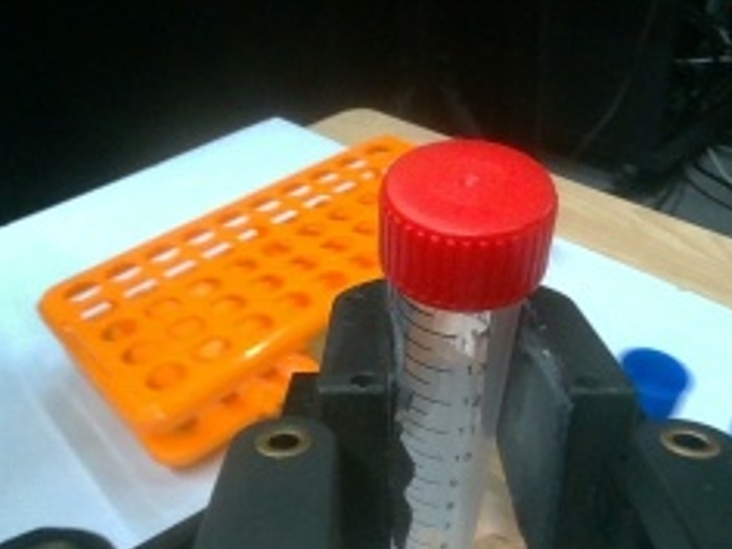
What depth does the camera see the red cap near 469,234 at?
6.0 cm.
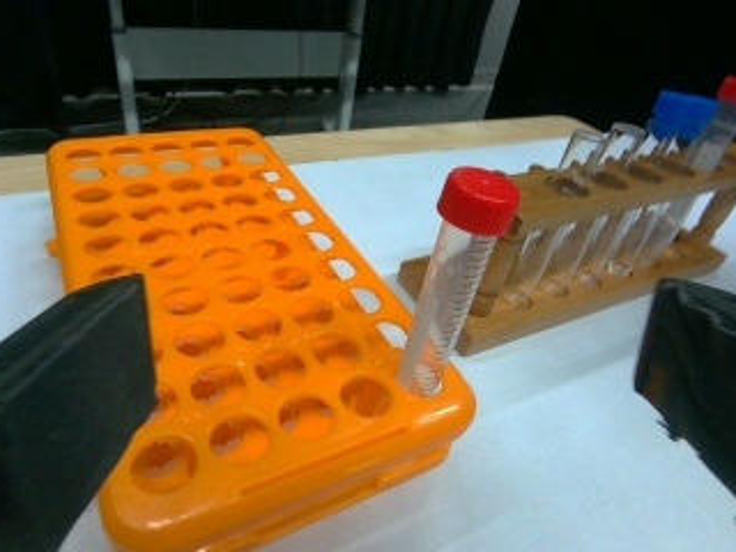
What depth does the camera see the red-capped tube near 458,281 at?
15.0 cm.
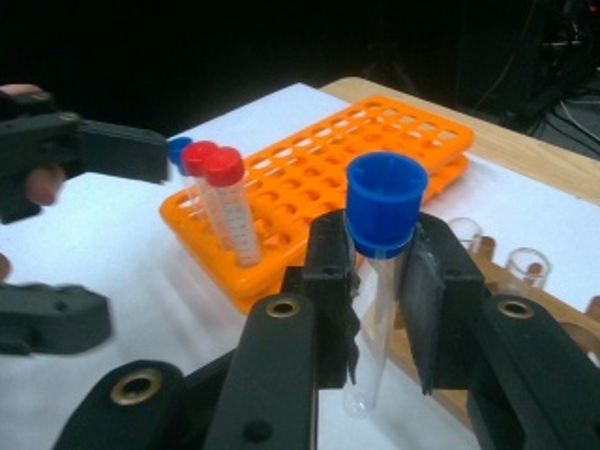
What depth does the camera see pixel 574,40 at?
146.9 cm.
